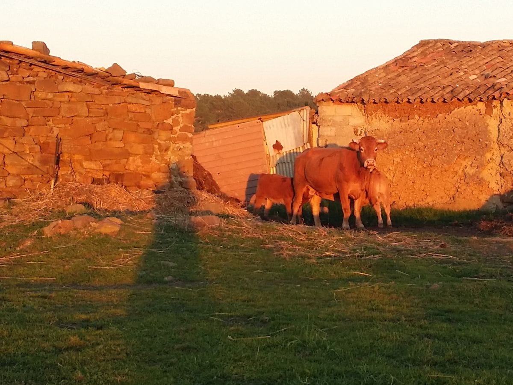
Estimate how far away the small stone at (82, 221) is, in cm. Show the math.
Edges: (73, 224), (95, 218)
Physical span ≈ 35.8 cm
Span in pixels = √((95 - 73)² + (224 - 218)²) = 23 px
Focal length ≈ 660 px
Depth = focal length × physical span / span in pixels = 660 × 35.8 / 23 = 1027.3 cm
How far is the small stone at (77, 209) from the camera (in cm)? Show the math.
Edges: (65, 210), (86, 208)
Physical span ≈ 36.7 cm
Span in pixels = √((86 - 65)² + (210 - 208)²) = 21 px
Depth = focal length × physical span / span in pixels = 660 × 36.7 / 21 = 1153.4 cm
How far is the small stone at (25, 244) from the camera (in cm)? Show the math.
Edges: (16, 249), (34, 238)
Physical span ≈ 29.1 cm
Span in pixels = √((34 - 16)² + (249 - 238)²) = 21 px
Depth = focal length × physical span / span in pixels = 660 × 29.1 / 21 = 914.6 cm
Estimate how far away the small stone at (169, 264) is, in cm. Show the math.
Edges: (160, 262), (177, 265)
Physical span ≈ 22.6 cm
Span in pixels = √((177 - 160)² + (265 - 262)²) = 17 px
Depth = focal length × physical span / span in pixels = 660 × 22.6 / 17 = 877.4 cm
